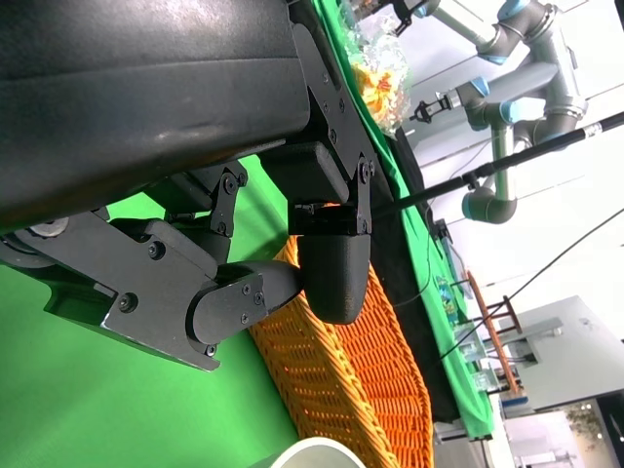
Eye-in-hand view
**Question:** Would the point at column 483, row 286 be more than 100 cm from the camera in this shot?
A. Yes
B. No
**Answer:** A.

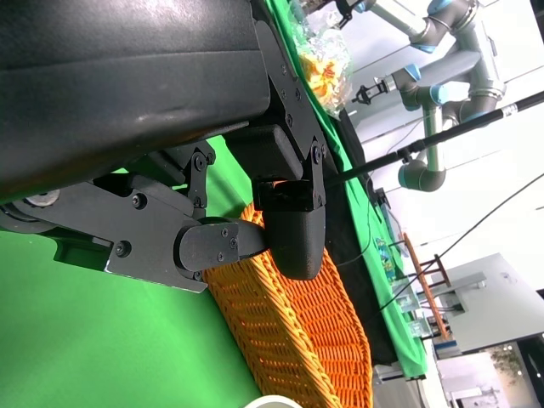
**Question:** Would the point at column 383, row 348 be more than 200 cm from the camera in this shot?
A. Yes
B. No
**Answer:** B.

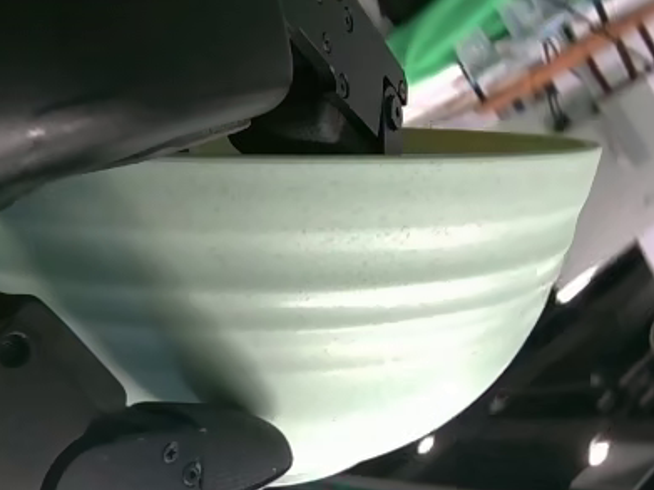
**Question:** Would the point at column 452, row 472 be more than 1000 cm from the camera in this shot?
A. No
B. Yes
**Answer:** A.

